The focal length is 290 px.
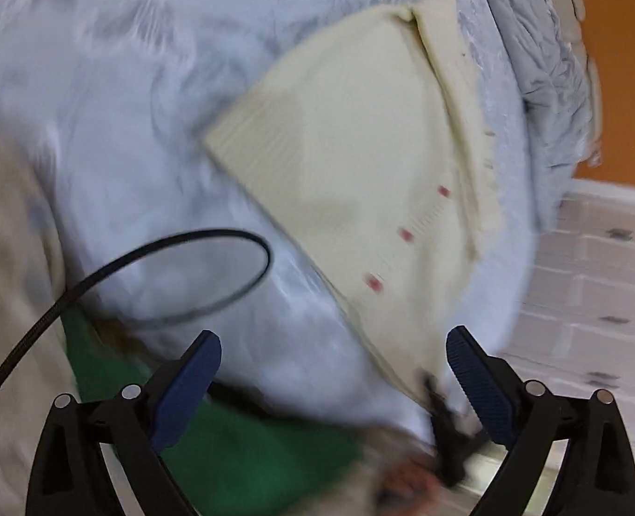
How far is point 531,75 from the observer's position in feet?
2.229

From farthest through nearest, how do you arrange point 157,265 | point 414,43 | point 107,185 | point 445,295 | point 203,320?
point 445,295 > point 414,43 > point 203,320 > point 157,265 > point 107,185

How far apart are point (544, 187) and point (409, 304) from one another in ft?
4.113

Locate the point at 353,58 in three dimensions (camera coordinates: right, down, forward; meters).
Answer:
(0.033, -0.194, 0.228)

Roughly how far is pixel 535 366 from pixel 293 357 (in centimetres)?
196.5

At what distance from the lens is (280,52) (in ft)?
0.608

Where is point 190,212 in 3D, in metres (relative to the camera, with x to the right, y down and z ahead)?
(-0.085, -0.029, 0.175)

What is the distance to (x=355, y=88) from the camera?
0.235 meters

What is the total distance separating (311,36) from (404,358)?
0.411 m

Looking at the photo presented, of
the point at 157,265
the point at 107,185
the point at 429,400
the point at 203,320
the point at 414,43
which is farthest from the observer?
the point at 429,400

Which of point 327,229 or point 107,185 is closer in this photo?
point 107,185

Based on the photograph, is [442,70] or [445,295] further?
[445,295]

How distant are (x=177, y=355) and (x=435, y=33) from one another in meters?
0.477

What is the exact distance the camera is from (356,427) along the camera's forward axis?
1.216 feet

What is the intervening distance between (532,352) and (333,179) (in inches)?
79.41

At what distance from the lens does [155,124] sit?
0.476ft

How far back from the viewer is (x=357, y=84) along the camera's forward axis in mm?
236

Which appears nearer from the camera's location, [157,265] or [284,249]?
[157,265]

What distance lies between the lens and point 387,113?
0.267 meters

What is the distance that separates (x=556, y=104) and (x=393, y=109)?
1059 millimetres

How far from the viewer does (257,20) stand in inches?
6.44

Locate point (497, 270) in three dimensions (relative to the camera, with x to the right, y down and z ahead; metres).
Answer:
(0.515, 0.039, 0.705)

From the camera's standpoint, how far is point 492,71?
0.525 meters
